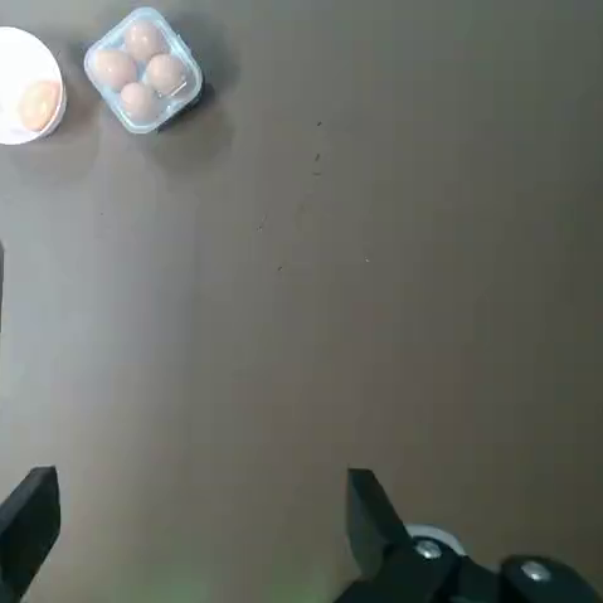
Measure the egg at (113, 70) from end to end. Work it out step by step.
Physical size: about 4.2 cm
Edge pixels: (95, 70), (136, 70)
Apparent size = 136 - 95 = 41 px
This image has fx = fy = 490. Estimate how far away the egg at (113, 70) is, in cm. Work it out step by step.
Distance = focal length * physical size / apparent size = 490 * 4.2 / 41 = 50.2 cm
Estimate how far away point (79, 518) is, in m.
0.649
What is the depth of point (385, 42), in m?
0.545
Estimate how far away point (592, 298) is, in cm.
58.7
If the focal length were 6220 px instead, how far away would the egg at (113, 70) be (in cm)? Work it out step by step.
Distance = focal length * physical size / apparent size = 6220 * 4.2 / 41 = 637.2 cm
